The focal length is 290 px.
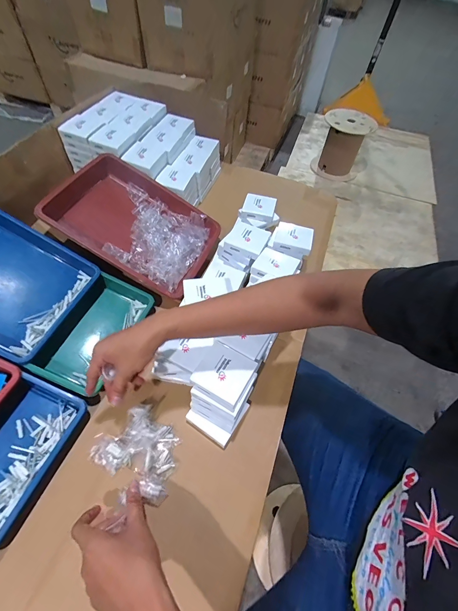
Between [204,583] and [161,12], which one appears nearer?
[204,583]

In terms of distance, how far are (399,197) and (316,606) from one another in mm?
2289

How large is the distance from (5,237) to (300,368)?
67.4cm

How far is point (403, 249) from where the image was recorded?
1.838 meters

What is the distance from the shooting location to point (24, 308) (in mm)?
563

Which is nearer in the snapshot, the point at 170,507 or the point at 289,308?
the point at 289,308

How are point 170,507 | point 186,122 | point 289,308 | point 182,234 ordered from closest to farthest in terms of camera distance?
point 289,308, point 170,507, point 182,234, point 186,122

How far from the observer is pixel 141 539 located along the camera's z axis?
1.152 ft

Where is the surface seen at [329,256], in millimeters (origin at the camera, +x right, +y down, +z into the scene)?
(593, -290, 1696)

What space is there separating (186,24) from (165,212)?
773mm

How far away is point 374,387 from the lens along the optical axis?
138.6 centimetres

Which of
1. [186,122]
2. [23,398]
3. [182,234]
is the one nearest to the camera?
[23,398]

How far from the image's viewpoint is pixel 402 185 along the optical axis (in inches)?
81.03

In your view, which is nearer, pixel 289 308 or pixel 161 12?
pixel 289 308

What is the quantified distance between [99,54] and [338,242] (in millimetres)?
1492

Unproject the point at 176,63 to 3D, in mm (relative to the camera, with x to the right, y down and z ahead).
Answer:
(-215, -981, 1168)

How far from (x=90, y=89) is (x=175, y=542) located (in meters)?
1.602

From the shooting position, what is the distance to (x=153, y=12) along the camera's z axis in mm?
1059

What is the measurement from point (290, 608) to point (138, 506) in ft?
0.858

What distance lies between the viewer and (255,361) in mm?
495

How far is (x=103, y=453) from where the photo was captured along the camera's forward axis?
1.573 feet

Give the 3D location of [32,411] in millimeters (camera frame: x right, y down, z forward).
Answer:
(-343, 185, 501)

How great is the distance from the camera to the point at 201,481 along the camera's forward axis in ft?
1.599
